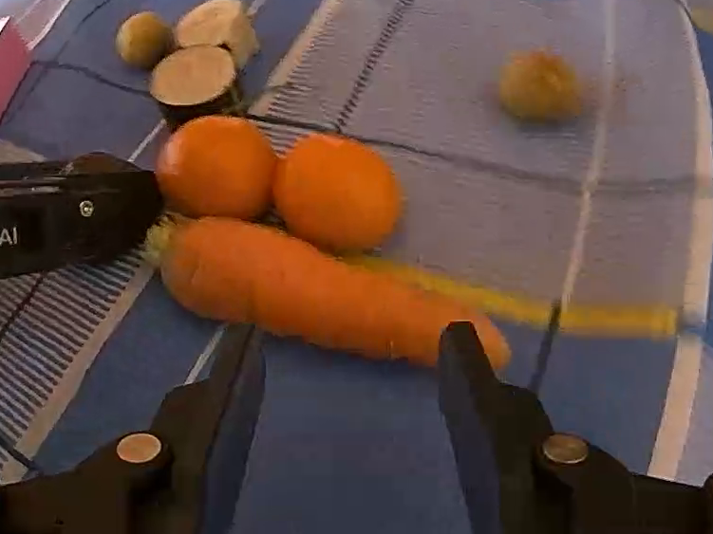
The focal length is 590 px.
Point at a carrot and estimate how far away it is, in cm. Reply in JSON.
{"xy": [233, 270], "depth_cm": 16.0}
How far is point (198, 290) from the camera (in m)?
0.163
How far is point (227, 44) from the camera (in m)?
0.237
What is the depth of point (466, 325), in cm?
11.1
